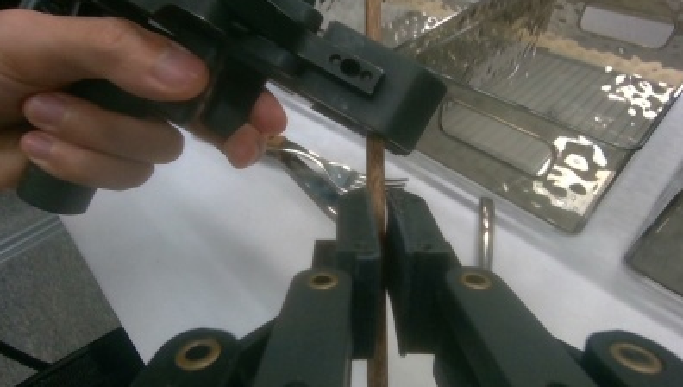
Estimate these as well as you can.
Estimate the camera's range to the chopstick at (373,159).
0.103 m

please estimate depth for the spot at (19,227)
1.180 m

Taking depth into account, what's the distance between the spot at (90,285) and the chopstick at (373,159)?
1.186 m

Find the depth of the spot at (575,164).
0.221 m

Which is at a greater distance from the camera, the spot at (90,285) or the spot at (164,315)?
the spot at (90,285)

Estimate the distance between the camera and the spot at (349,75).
0.111 m

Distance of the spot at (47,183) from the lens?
0.146 m

